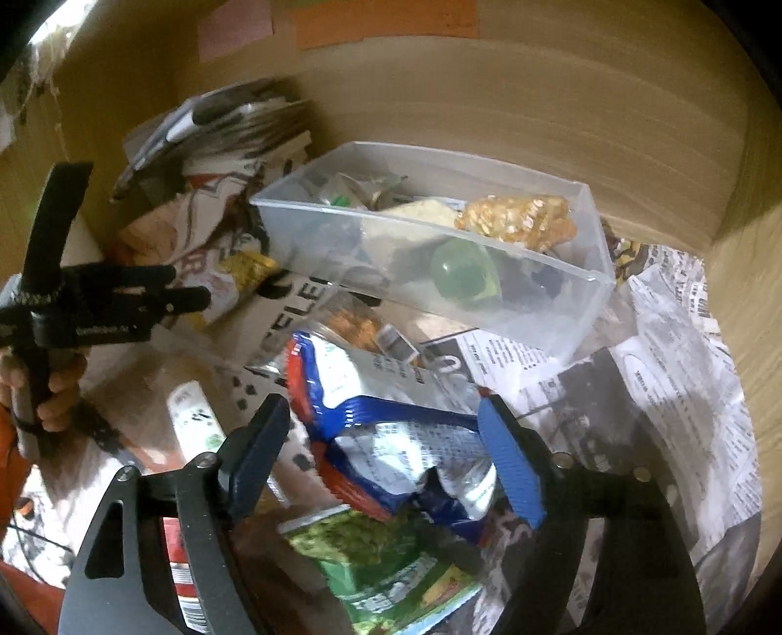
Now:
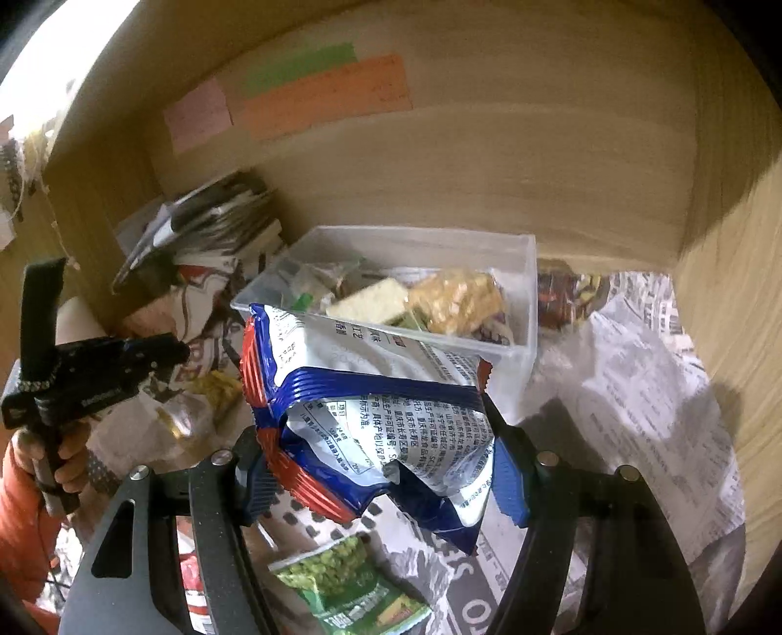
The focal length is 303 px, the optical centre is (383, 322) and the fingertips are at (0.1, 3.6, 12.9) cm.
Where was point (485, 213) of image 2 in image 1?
[540, 156]
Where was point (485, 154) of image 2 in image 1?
[547, 98]
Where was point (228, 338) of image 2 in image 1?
[236, 248]
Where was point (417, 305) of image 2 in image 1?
[477, 218]
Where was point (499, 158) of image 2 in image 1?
[561, 105]
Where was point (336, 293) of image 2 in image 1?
[370, 207]
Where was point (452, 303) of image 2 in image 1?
[526, 216]
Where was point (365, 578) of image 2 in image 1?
[407, 544]
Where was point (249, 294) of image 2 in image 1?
[272, 193]
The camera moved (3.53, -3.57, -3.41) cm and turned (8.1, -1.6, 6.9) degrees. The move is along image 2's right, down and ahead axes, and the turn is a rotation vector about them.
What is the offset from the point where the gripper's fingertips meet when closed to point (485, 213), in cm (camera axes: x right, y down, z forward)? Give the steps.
Same point in image 1: (540, 156)
Lens distortion: too large to triangulate
Depth by eye ≈ 29.9 cm
Right of the camera ≈ 11.1 cm
Down from the camera ≈ -11.8 cm
Offset = (right, down, depth) - fingertips = (11.1, -11.8, 29.9) - (0.1, 3.6, 12.9) = (11.0, -15.4, 17.0) cm
Between the fingers? no
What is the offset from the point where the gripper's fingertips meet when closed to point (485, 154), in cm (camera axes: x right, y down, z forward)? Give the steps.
Same point in image 1: (547, 98)
Lens distortion: too large to triangulate
Depth by eye ≈ 25.4 cm
Right of the camera ≈ 10.1 cm
Down from the camera ≈ -16.7 cm
Offset = (right, down, depth) - fingertips = (10.1, -16.7, 25.4) - (0.1, 3.6, 12.9) = (10.0, -20.3, 12.5) cm
Between the fingers? no
